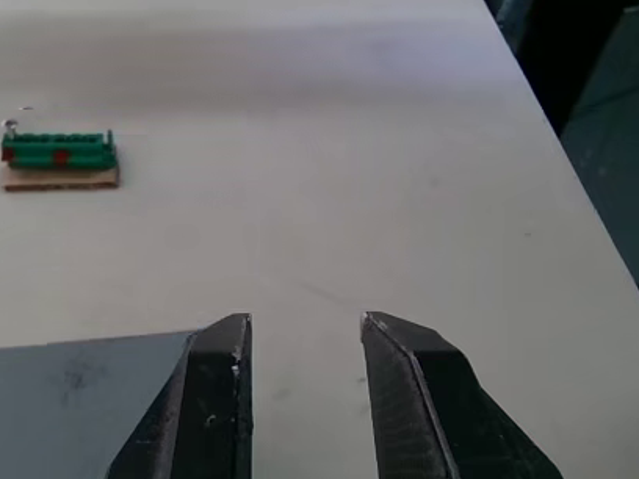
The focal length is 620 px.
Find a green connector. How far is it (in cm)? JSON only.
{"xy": [22, 151], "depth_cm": 25.8}
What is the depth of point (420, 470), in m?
0.07
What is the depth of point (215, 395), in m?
0.07
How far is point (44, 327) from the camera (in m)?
0.23
